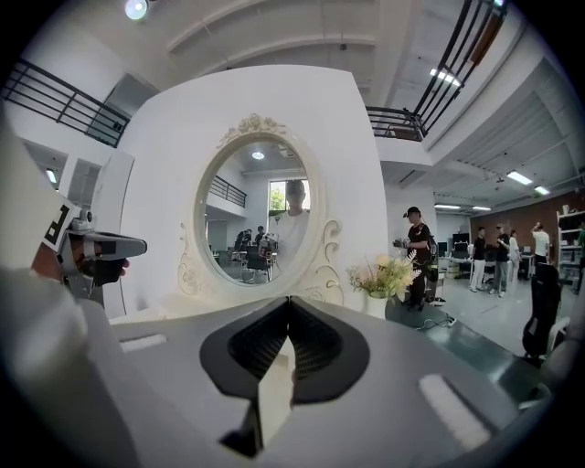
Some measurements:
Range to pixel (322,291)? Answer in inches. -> 15.8
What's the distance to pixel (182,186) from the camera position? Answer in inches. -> 23.7
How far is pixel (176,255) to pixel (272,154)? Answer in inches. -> 26.1
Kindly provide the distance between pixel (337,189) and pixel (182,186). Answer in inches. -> 29.6
